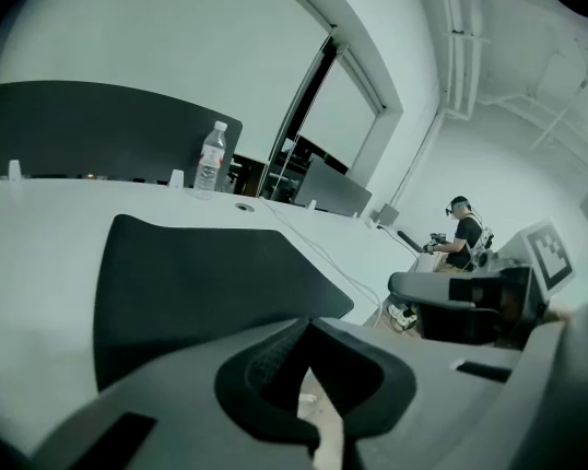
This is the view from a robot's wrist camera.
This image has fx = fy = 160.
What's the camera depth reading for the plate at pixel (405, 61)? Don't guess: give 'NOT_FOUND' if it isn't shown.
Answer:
NOT_FOUND
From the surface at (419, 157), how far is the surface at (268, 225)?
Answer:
2425 mm
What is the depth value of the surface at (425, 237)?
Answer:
1973 mm
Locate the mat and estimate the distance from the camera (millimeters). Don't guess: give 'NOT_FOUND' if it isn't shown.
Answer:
(200, 280), 229 mm
